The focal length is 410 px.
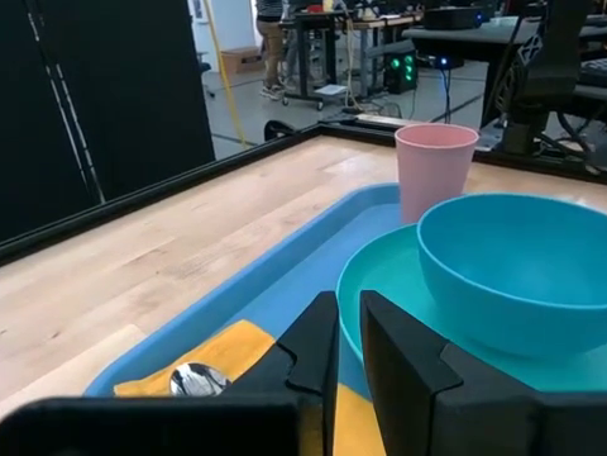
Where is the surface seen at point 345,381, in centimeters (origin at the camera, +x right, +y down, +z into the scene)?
(2.9, 10.4, 27.6)

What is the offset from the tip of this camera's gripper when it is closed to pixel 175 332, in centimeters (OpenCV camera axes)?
(-11.0, 6.1, 20.8)

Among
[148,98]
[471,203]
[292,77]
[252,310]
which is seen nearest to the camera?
[471,203]

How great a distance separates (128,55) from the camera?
2.340m

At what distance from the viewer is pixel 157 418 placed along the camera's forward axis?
0.117 ft

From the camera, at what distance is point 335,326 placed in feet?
0.277

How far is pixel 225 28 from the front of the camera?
17.956ft

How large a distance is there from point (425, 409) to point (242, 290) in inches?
12.63

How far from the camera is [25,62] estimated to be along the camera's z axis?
6.312ft

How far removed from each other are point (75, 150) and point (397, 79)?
4.595 meters

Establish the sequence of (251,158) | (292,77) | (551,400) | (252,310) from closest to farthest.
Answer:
(551,400), (252,310), (251,158), (292,77)

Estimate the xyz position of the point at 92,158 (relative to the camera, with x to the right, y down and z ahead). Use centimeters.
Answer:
(-118.2, -38.7, 229.7)

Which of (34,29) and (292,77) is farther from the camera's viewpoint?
(292,77)

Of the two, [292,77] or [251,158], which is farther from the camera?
[292,77]

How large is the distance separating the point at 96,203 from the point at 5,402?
2313 mm

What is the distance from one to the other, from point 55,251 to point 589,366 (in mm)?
539

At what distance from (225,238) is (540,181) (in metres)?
0.454

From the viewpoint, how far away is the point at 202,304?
1.125ft

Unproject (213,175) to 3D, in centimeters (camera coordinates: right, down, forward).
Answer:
(-14.7, -8.5, 66.9)

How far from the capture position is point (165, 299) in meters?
0.393

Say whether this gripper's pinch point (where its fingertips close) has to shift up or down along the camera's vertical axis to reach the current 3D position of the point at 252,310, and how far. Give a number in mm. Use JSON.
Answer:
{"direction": "down", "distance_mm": 54}

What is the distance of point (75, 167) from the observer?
2.223 m

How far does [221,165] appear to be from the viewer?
26.90 inches

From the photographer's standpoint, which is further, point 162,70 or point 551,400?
point 162,70

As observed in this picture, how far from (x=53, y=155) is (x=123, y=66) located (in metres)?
0.639

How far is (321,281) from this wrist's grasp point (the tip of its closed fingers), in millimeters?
290

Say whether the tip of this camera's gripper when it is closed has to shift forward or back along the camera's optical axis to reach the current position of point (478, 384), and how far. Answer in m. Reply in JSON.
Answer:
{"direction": "back", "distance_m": 0.050}
